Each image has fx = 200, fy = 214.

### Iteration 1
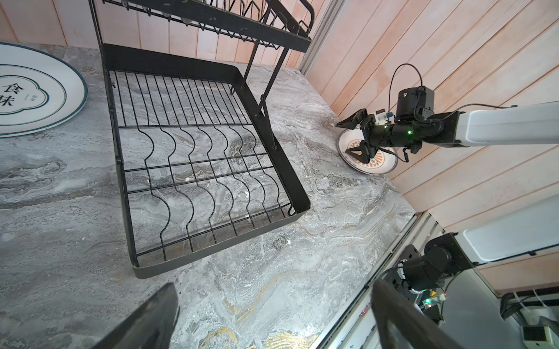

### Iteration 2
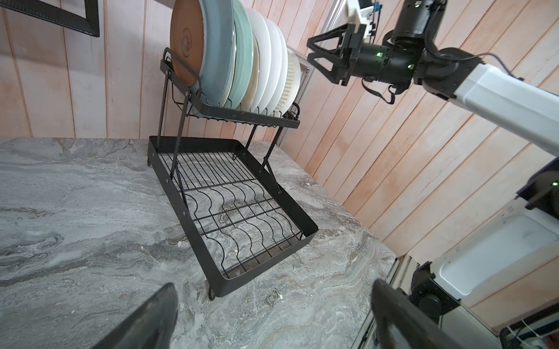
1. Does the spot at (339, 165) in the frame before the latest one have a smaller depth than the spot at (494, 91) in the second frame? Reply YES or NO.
NO
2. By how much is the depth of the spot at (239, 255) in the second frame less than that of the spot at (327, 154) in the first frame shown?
179 mm
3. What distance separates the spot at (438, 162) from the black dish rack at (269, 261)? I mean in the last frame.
645 mm
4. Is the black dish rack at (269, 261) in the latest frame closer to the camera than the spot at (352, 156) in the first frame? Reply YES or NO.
YES
